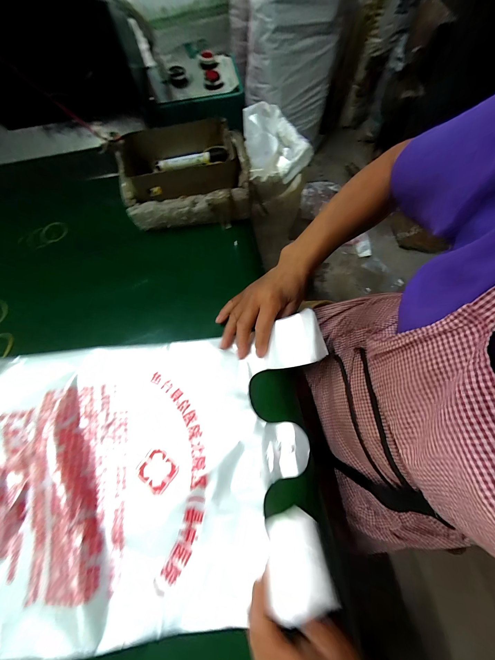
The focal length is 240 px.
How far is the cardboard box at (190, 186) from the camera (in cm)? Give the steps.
Endpoints: (118, 174), (249, 174)
True size ~ 21.7 cm
Apparent size = 249 - 118 = 131 px
Depth = focal length * true size / apparent size = 240 * 21.7 / 131 = 39.8 cm
